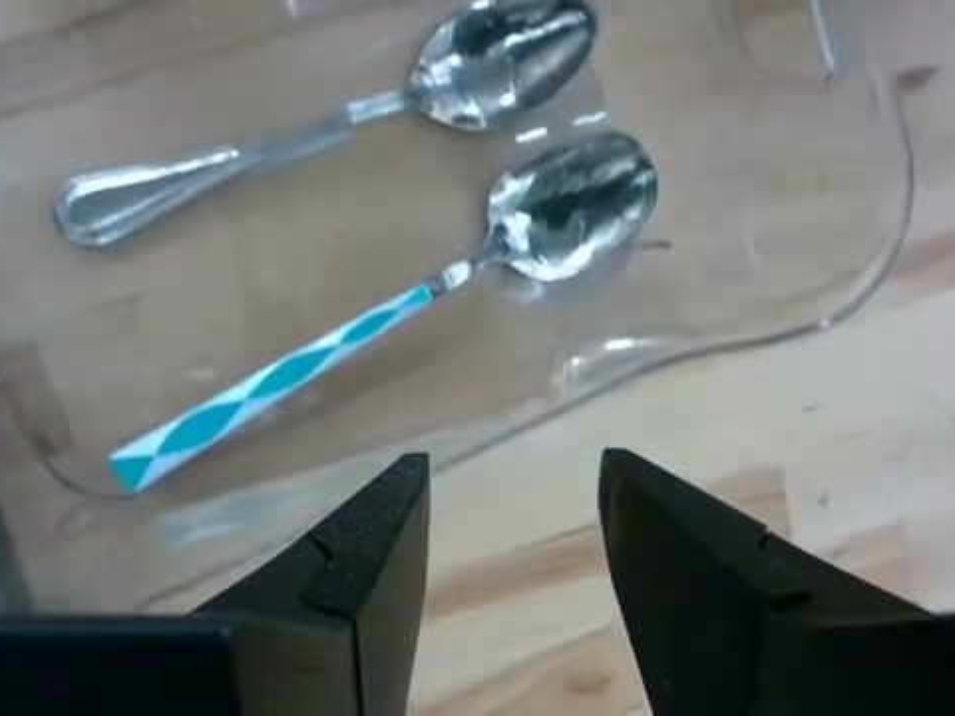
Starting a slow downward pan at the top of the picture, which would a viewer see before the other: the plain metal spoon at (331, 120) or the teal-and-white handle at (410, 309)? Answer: The plain metal spoon.
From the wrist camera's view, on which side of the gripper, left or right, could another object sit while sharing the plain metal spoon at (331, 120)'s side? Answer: Left.
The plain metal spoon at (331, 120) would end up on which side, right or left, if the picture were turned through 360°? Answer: Left.
